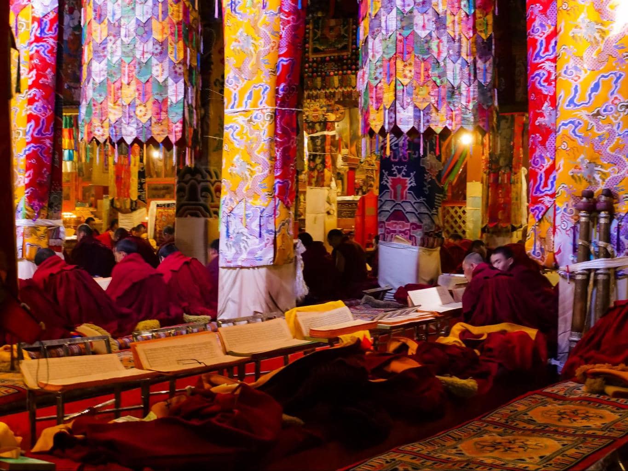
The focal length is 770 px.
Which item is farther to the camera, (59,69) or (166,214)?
(166,214)

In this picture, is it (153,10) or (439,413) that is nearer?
(439,413)

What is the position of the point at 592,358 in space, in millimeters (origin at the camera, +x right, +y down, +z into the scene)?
(1686, 743, 4688)

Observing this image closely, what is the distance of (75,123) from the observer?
12.7m

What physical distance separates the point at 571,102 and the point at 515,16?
6.70m

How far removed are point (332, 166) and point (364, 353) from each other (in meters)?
8.82

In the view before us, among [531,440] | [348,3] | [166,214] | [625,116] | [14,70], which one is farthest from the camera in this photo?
[166,214]

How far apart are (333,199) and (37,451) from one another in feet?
33.0

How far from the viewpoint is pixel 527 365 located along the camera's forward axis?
4.97m

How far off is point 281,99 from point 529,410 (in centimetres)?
370

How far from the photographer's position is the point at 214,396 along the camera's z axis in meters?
3.52

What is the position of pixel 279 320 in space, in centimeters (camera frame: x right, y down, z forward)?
(-23, 56, 512)

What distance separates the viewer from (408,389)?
4004 millimetres

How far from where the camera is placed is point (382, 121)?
23.6 ft

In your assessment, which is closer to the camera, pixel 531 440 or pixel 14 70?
pixel 531 440

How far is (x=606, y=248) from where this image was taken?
4883mm

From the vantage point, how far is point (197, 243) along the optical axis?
9.26m

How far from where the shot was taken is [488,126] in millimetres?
7516

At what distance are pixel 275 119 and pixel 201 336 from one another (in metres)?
2.83

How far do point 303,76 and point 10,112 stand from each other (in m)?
4.87

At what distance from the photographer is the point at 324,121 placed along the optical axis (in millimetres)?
12594

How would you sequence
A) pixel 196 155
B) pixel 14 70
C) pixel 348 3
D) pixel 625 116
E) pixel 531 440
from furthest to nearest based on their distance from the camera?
pixel 348 3 → pixel 196 155 → pixel 14 70 → pixel 625 116 → pixel 531 440

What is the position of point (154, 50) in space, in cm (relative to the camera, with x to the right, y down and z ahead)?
(-148, -171, 718)
